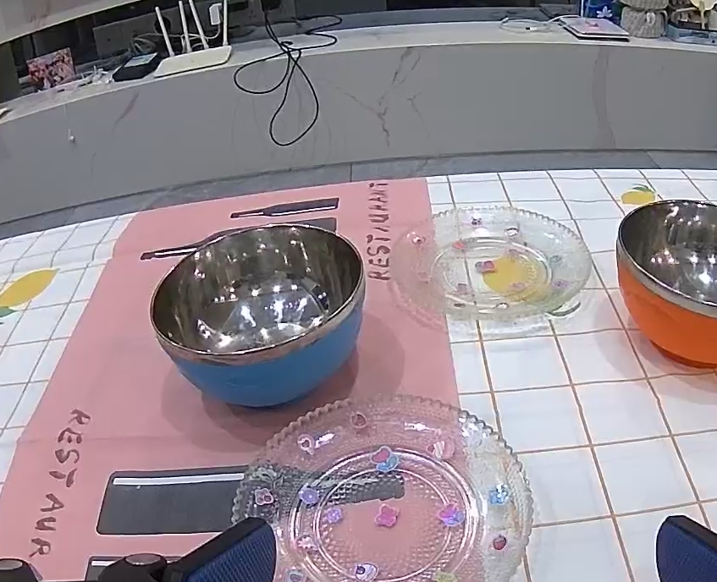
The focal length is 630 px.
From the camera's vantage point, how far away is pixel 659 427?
332mm

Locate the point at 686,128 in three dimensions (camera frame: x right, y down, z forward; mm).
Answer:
(879, -477, 1536)

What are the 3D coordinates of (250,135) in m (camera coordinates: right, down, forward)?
(-0.282, -0.400, 1.580)

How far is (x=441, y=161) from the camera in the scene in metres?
1.60

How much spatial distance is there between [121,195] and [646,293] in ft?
5.22

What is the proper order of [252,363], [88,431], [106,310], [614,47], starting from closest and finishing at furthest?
[252,363]
[88,431]
[106,310]
[614,47]

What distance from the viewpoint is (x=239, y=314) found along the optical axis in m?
0.40

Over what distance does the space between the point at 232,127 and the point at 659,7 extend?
1176 mm

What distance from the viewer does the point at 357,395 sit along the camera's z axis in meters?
0.38

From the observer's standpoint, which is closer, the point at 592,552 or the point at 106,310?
the point at 592,552

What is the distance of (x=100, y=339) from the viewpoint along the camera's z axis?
467 mm

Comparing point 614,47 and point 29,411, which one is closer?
point 29,411

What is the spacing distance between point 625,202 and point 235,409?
0.39 metres

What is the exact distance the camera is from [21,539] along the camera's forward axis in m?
0.32

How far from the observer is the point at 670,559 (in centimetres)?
11.5

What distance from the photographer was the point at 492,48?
1459 mm

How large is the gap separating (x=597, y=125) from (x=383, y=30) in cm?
63.0

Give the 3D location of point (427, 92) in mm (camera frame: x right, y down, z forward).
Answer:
(158, -501, 1529)

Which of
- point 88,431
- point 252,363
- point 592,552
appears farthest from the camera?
point 88,431

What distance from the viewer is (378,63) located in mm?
1491

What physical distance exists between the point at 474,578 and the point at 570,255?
29.2cm

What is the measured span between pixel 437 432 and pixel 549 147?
140.9 cm
